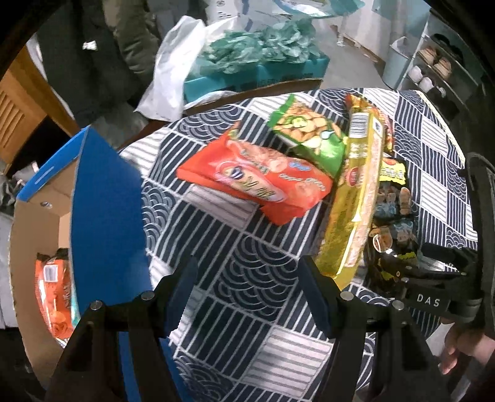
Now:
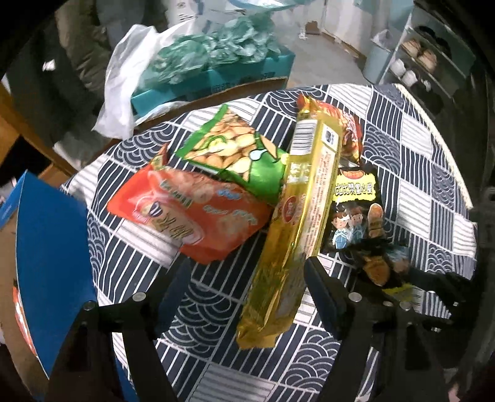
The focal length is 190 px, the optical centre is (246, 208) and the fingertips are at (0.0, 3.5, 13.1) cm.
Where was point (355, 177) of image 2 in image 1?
[391, 164]
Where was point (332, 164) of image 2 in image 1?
[380, 147]
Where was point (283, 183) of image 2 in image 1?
[346, 158]
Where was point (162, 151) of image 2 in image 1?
[236, 126]
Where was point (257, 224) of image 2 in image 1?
[325, 190]
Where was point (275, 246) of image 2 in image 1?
[343, 205]
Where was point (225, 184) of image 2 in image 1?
[295, 158]
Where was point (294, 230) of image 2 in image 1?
[359, 191]
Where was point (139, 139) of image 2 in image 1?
[204, 116]
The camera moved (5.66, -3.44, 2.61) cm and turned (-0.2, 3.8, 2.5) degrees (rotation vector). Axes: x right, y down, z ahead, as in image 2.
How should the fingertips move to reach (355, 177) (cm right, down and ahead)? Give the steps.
In image 1: (391, 164)
Lens distortion: too large to triangulate
Depth ≈ 16.8 cm
Right of the camera ≈ 11.1 cm
Down from the camera ≈ -3.1 cm
From the fingertips = (right, down, depth) - fingertips = (11.1, -3.1, 16.8) - (0.0, 3.5, 13.1) = (11.1, -6.6, 3.7) cm
Would closing now pinch that exact spot? no
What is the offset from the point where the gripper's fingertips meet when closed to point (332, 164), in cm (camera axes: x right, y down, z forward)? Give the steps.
In image 1: (380, 147)
Lens distortion: too large to triangulate
Depth ≈ 13.2 cm
Right of the camera ≈ 6.6 cm
Down from the camera ≈ -3.3 cm
From the fingertips = (right, down, depth) - fingertips = (6.6, -3.3, 13.2) - (0.0, 3.5, 13.1) = (6.6, -6.8, 0.1) cm
Would closing now pinch that exact spot? no
